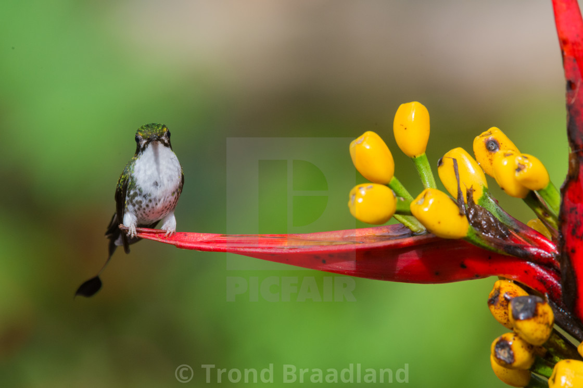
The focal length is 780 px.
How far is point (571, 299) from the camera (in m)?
0.312
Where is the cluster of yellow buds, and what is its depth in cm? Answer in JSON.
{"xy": [452, 178], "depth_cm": 34.0}
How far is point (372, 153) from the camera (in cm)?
31.6
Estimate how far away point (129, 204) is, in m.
0.485
